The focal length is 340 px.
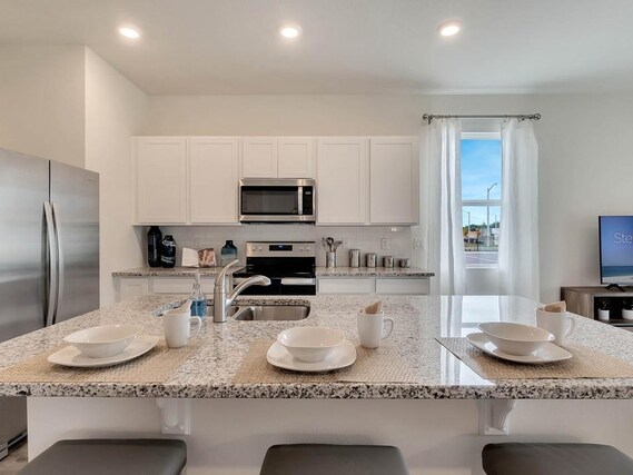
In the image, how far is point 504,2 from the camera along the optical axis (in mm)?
2180

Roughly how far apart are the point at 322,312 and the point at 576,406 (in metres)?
0.96

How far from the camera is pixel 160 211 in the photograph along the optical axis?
3426mm

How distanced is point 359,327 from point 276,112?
124 inches

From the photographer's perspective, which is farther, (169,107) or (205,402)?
(169,107)

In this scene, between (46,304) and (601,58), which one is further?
(601,58)

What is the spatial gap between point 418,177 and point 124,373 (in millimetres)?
3039

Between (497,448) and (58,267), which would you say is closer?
(497,448)

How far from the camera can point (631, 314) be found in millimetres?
3301

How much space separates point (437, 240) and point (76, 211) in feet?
10.4

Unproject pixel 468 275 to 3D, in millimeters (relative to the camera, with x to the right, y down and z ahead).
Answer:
(1685, 418, 3791)

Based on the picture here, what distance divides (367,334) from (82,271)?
2278 millimetres

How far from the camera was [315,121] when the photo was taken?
369 centimetres

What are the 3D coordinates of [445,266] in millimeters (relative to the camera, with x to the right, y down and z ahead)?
(1346, 302, 3578)

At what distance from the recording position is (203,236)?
3.72 meters

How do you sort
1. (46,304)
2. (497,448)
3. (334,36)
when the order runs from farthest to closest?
(334,36)
(46,304)
(497,448)

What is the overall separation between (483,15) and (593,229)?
8.95ft

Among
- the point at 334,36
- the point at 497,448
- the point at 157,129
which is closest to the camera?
the point at 497,448

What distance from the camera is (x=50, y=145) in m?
2.74

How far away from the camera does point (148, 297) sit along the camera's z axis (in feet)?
6.24

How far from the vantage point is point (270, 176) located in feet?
11.1

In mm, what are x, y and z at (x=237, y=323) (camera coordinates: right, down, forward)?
(-317, 345, 1390)

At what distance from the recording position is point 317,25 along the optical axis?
2432 mm
